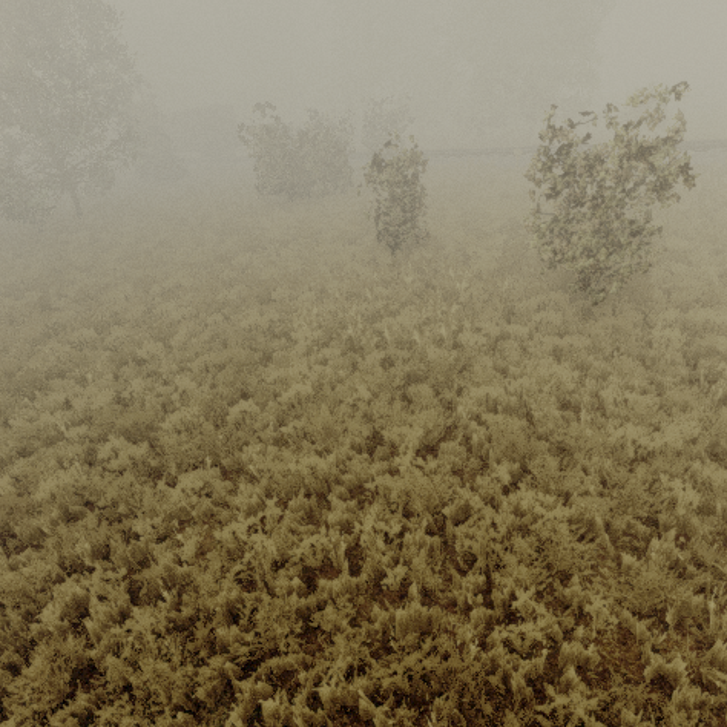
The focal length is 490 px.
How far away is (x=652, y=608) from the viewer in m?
4.58

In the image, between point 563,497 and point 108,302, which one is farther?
point 108,302

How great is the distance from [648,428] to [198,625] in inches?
246

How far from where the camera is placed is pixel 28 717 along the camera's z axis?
440cm

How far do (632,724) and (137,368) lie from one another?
9.82 metres

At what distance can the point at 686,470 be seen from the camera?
6.05m

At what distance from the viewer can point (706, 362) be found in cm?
789

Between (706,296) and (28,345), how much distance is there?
1594 centimetres

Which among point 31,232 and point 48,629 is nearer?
point 48,629

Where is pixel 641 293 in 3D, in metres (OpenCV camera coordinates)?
(5.92, -1.46, 10.28)

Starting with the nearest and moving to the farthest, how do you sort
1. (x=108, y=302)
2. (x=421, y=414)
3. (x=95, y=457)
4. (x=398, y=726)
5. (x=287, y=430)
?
(x=398, y=726) < (x=421, y=414) < (x=287, y=430) < (x=95, y=457) < (x=108, y=302)

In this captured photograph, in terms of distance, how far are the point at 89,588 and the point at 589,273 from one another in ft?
31.7

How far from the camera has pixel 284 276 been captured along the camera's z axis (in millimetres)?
14018

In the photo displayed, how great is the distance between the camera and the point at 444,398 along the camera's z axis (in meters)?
8.67

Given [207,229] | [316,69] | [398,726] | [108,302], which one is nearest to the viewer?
[398,726]

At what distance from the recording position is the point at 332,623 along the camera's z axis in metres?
4.89

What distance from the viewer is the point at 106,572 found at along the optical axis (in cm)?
561

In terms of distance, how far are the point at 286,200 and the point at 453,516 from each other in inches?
1016

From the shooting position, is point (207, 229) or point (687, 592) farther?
point (207, 229)

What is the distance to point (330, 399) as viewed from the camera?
28.6ft

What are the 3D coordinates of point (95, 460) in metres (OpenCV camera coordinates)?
(-4.56, 1.69, 8.50)
